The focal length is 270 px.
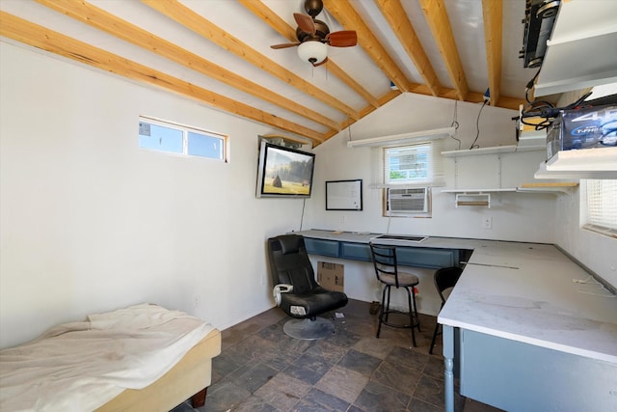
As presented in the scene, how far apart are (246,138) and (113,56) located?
57.6 inches

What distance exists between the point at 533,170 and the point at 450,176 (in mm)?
763

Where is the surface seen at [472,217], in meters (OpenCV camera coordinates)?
(1.90, 0.13, 3.15)

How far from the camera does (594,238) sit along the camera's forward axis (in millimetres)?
1722

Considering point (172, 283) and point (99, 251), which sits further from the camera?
point (172, 283)

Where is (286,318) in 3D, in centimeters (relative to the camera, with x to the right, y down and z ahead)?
(-26, 136, 328)

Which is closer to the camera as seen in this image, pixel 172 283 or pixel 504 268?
pixel 504 268

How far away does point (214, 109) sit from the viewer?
9.43 feet

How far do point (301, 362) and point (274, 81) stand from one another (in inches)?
104

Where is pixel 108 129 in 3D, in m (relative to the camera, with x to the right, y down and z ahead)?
(-1.55, -0.59, 2.10)

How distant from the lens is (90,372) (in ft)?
4.53

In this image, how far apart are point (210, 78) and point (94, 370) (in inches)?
90.2

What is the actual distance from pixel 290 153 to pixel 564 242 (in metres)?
2.97

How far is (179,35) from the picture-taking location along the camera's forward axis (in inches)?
75.9

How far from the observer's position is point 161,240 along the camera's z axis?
246 cm

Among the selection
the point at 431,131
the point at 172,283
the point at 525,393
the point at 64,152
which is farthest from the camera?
the point at 431,131

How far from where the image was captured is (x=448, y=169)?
325cm

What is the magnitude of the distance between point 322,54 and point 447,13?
34.8 inches

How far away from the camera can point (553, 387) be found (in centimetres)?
106

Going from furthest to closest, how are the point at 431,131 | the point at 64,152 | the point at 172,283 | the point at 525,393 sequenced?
the point at 431,131
the point at 172,283
the point at 64,152
the point at 525,393

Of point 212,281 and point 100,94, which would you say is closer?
point 100,94

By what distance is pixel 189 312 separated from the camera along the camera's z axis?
2.66 meters

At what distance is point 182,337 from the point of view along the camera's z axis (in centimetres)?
175
